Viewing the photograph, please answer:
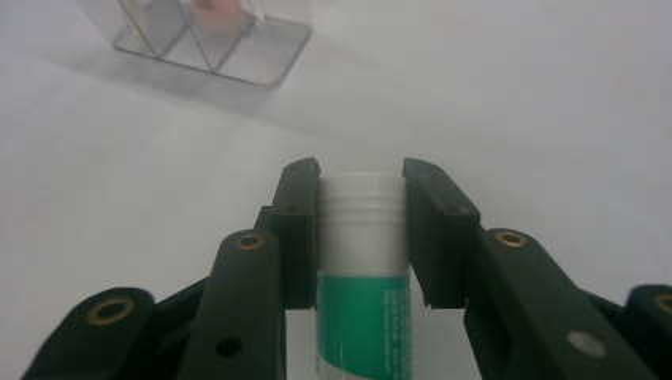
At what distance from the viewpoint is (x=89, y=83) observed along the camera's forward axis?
21.4 centimetres

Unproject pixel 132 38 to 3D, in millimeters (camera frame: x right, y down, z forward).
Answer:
(-124, -92, 209)

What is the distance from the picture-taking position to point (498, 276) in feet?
0.209

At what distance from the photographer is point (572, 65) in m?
0.194

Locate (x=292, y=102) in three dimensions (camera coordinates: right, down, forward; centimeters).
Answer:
(-2.4, -5.0, 19.5)

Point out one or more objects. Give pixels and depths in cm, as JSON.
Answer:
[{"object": "green label", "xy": [358, 323], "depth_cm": 8.5}]

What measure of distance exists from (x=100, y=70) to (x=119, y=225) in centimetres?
11.8

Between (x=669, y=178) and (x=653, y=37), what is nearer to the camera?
(x=669, y=178)

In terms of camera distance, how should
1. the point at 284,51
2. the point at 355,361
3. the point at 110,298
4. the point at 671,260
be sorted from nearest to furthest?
the point at 110,298 → the point at 355,361 → the point at 671,260 → the point at 284,51

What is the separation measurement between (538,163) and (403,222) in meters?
0.112

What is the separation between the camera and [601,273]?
142mm

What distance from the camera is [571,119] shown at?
178mm

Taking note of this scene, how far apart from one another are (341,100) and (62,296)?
0.163 metres

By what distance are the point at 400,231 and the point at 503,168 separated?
10.2 cm

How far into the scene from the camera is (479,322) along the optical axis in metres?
0.073

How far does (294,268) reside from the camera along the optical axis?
76 millimetres

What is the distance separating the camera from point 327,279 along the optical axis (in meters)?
0.090

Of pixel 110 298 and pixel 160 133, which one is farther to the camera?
pixel 160 133
